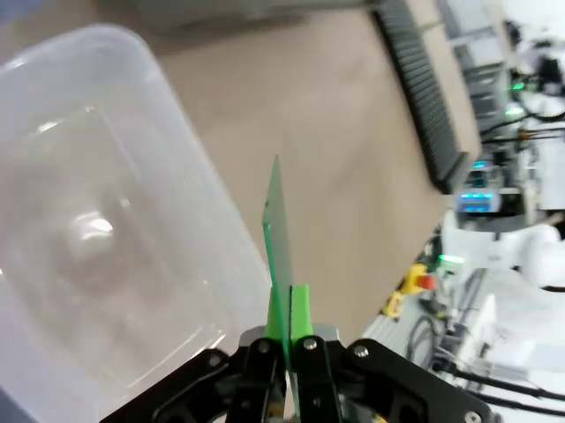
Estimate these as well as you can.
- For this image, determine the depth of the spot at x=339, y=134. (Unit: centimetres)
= 45.5
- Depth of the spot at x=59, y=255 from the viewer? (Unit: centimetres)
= 23.4
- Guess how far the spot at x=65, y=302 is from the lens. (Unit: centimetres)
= 23.6
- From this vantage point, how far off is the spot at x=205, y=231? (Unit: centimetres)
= 29.4
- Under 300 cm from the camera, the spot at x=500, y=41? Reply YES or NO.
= YES
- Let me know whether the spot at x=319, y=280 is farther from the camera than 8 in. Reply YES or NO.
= YES
